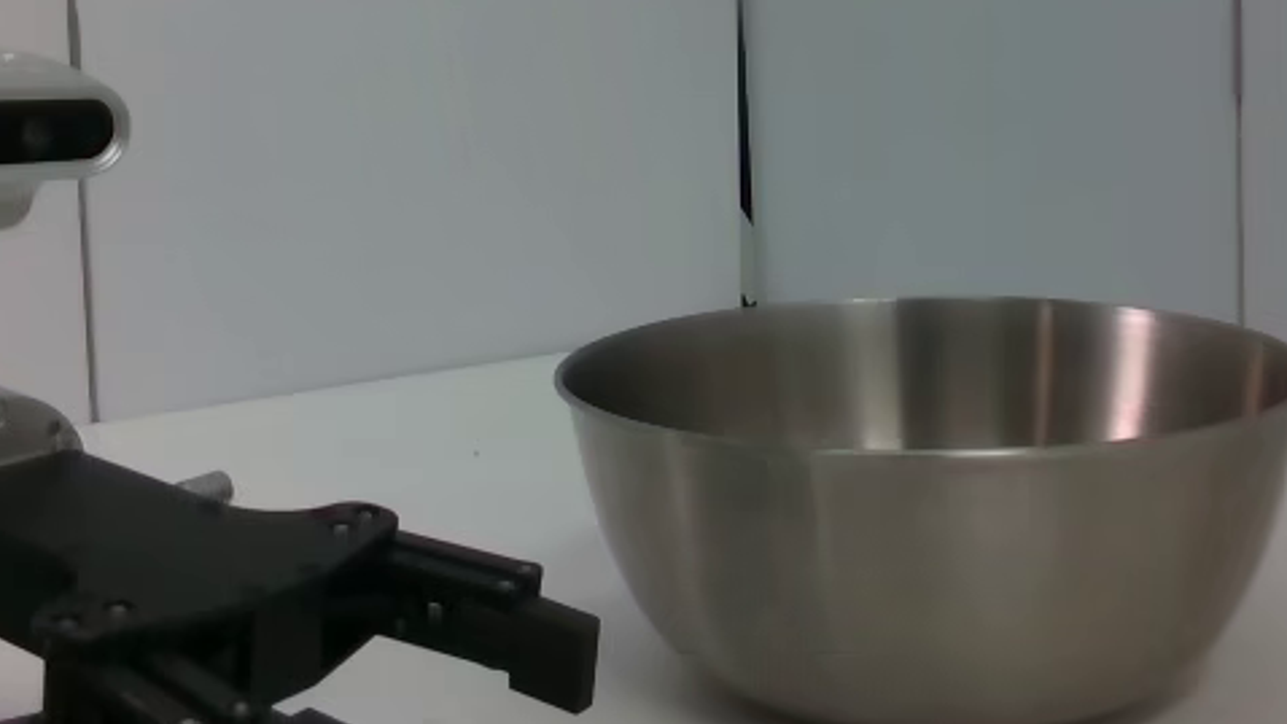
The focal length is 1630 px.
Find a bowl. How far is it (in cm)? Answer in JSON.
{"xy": [906, 515], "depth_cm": 41.3}
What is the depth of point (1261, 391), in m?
0.50
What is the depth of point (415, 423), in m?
0.81
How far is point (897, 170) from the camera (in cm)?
91.0
